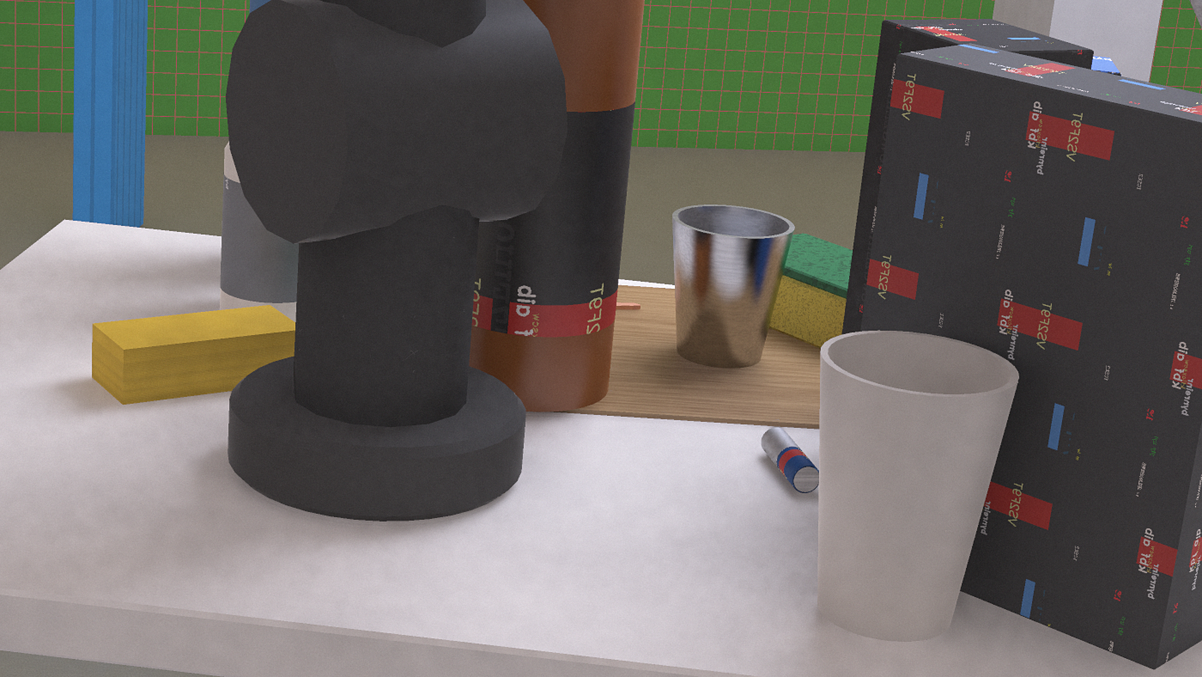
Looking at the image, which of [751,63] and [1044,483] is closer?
[1044,483]

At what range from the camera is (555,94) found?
0.927 meters

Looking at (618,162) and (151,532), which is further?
(618,162)

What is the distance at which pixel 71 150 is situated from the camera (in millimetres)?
4400

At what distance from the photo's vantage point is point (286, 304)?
1163 millimetres

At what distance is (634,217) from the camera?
4.282 meters

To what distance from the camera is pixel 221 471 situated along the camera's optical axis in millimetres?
968

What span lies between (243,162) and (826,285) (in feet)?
1.272

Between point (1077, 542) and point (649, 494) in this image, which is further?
point (649, 494)

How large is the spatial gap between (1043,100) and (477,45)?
24.1cm

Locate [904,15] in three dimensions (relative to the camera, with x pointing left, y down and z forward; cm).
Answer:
(-71.0, -75.4, 495.0)

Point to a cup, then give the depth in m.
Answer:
(903, 476), 0.830 m

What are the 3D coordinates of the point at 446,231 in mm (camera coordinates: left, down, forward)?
(68, -47, 925)

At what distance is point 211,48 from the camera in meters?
4.562

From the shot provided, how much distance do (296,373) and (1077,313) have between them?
1.144 ft

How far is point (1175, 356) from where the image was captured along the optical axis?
2.703 ft

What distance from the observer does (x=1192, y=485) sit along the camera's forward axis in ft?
2.729

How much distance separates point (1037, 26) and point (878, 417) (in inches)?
56.58
